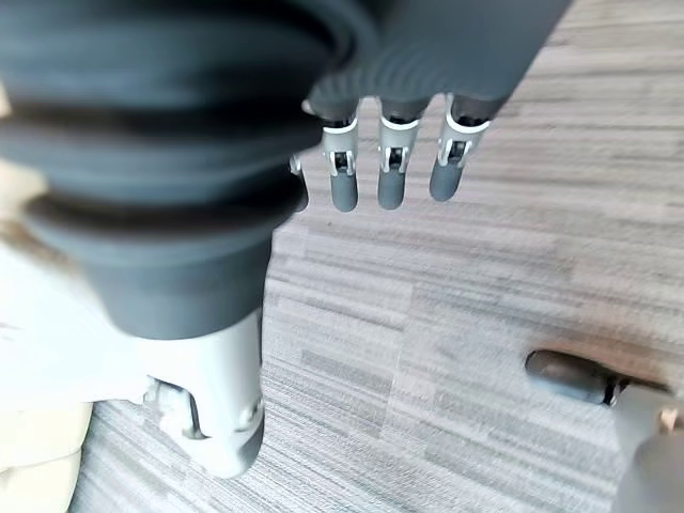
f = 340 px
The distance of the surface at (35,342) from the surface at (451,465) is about 859 mm.
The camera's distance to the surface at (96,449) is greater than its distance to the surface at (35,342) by 311 mm.
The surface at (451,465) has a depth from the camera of 570 mm.
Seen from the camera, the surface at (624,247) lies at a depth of 497 mm.
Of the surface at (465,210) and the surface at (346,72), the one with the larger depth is the surface at (465,210).
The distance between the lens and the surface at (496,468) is 540 mm.
